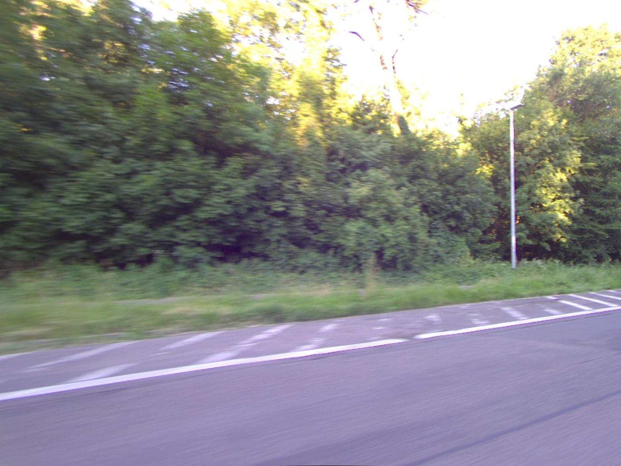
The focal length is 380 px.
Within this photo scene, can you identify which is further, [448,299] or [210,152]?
[210,152]

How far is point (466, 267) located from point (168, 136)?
13.3 m

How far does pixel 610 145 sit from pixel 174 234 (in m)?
29.3

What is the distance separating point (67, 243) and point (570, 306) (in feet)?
44.0

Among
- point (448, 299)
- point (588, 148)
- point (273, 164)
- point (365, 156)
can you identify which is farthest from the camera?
point (588, 148)

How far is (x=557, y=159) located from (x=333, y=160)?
15.3 meters

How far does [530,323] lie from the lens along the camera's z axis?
289 inches

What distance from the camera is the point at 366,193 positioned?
51.9ft

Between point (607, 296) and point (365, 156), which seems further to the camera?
point (365, 156)

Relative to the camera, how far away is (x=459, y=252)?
61.9 ft

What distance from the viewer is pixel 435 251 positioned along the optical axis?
18382 millimetres

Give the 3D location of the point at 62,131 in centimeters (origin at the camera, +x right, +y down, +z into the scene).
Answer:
(-703, -278, 1127)

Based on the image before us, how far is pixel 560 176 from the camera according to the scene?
76.8 ft

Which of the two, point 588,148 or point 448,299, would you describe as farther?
point 588,148

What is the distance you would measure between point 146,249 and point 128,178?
214 cm

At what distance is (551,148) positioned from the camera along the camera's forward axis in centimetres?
2390

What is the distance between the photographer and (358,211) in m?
15.9

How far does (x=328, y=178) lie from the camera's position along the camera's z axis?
55.1 feet

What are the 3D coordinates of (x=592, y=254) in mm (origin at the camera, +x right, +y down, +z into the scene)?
(22229, 1623, 28957)

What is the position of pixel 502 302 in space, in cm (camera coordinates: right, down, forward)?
(542, 188, 1051)

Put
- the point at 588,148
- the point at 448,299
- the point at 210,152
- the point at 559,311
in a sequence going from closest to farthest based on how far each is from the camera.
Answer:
1. the point at 559,311
2. the point at 448,299
3. the point at 210,152
4. the point at 588,148

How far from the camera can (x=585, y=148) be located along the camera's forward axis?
2563cm

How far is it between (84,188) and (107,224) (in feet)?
3.76
